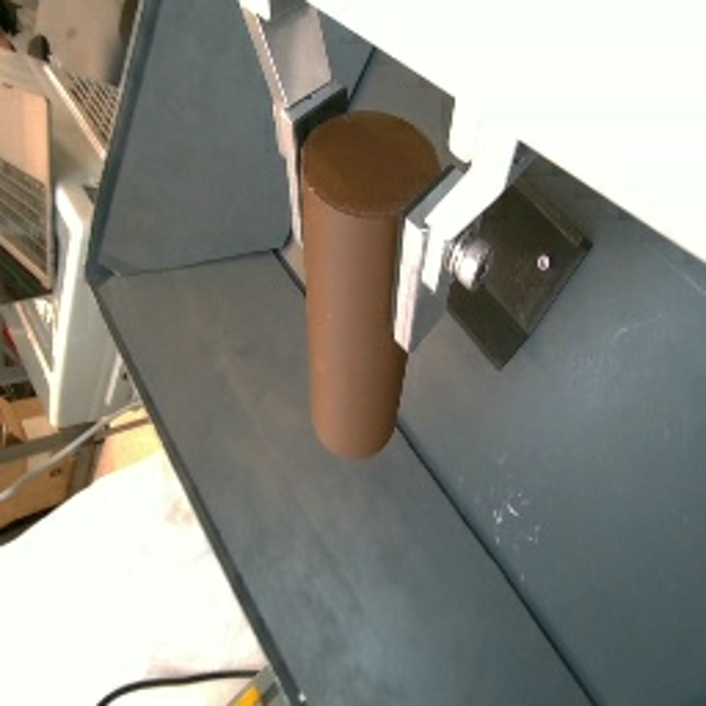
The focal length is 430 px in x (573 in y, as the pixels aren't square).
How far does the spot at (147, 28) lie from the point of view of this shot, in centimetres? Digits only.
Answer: 44.6
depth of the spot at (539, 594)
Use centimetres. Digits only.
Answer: 40.9
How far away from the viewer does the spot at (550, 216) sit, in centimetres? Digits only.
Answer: 32.4
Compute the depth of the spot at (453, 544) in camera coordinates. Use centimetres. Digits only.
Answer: 42.8
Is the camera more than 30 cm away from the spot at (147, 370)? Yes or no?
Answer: yes
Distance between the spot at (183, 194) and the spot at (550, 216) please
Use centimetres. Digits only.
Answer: 40.6
